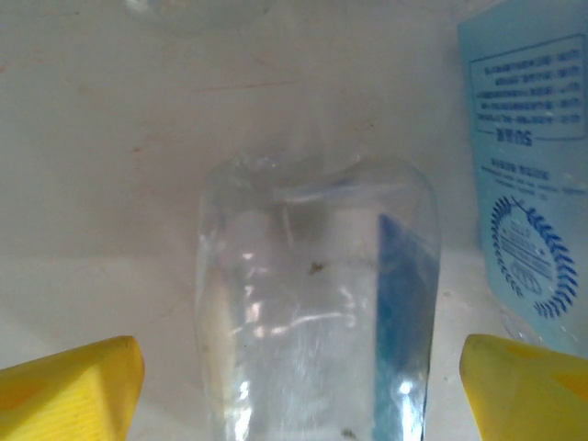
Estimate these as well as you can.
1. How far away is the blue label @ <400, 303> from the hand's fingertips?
3.8 cm
